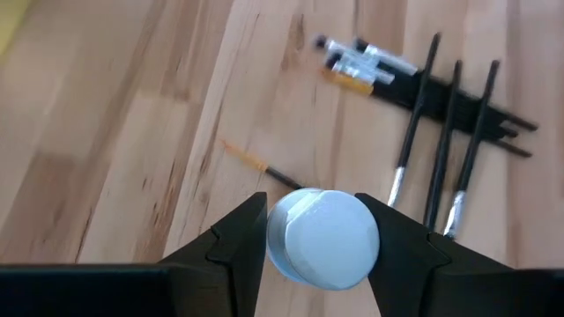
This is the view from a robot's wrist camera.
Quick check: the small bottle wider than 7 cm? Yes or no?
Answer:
no
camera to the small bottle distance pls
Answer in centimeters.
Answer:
7.8 cm
